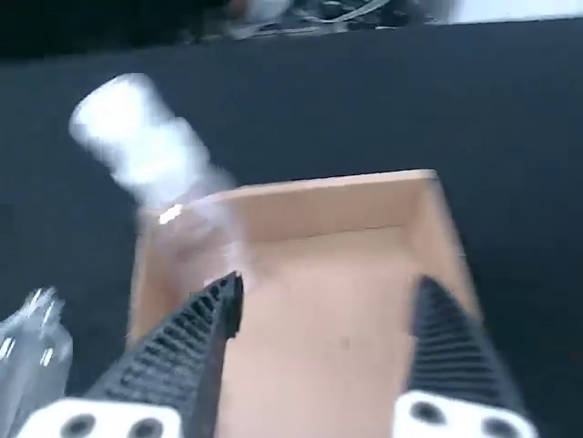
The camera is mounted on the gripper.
Question: Point (x=252, y=132) and point (x=497, y=249): which of them is farther from the lens?
A. point (x=497, y=249)
B. point (x=252, y=132)
Answer: B

Question: Which sits further from the lens, point (x=492, y=328) or point (x=353, y=154)?
A. point (x=353, y=154)
B. point (x=492, y=328)
Answer: A

Question: Could you estimate how far point (x=414, y=62) is from the camera?
A. 6.4 inches
B. 12.6 inches
C. 24.8 inches
D. 3.2 inches
Answer: B

Question: depth from camera for point (x=567, y=210)
A. 9.9 inches
B. 5.0 inches
C. 2.5 inches
Answer: A

Question: How far from the camera would you say point (x=556, y=210) is?
A. 1.8 inches
B. 5.6 inches
C. 9.9 inches
D. 3.2 inches
Answer: C

Question: Roughly how far is point (x=497, y=249) from point (x=567, y=210) in the actual scene?
A. 2.0 inches
B. 0.5 inches
C. 0.3 inches
D. 1.0 inches
Answer: A

